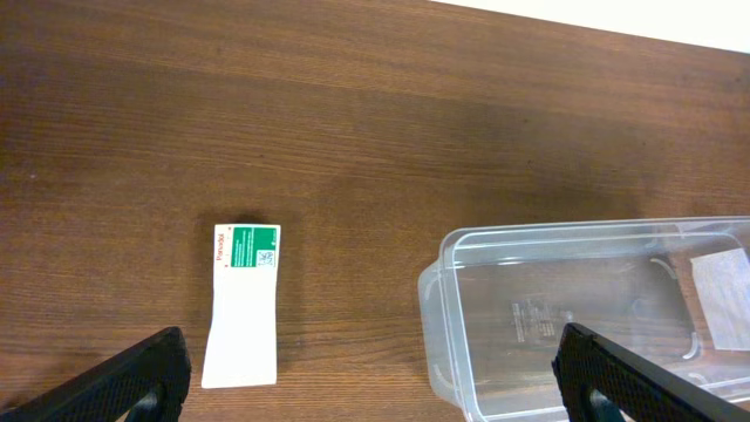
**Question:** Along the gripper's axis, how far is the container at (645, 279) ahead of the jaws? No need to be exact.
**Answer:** Looks like 26 cm.

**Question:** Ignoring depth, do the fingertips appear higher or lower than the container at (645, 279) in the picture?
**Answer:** The fingertips are lower in the picture.

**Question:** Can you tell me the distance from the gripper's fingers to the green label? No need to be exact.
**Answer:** Around 23 cm to the green label.

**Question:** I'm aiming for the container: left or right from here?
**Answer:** Right for the container.

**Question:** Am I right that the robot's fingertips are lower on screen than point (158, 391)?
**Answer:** No.

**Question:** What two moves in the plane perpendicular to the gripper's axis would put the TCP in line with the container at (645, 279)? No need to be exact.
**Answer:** Shift 28 cm right and 17 cm down.

